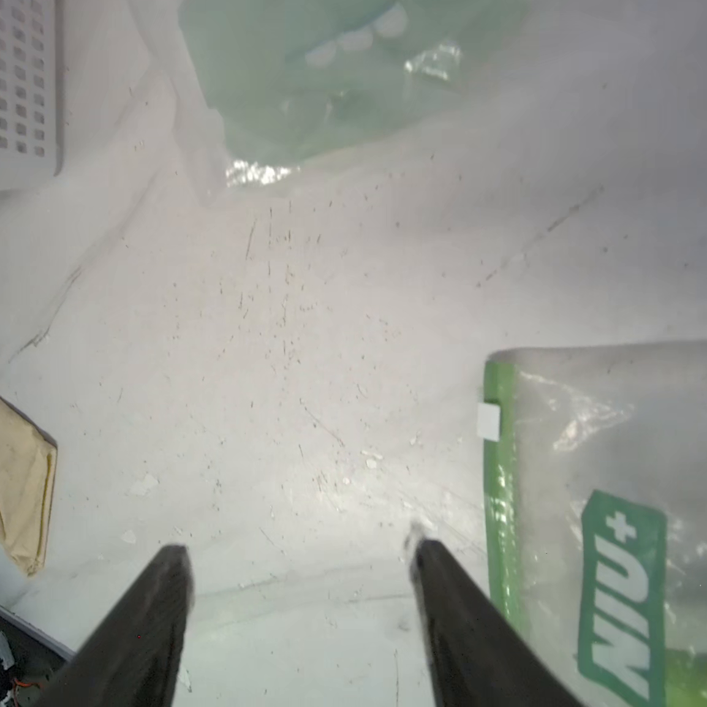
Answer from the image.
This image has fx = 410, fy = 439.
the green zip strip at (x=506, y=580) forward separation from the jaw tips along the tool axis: 52 mm
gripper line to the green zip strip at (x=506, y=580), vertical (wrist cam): 81 mm down
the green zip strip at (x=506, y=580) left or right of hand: Right
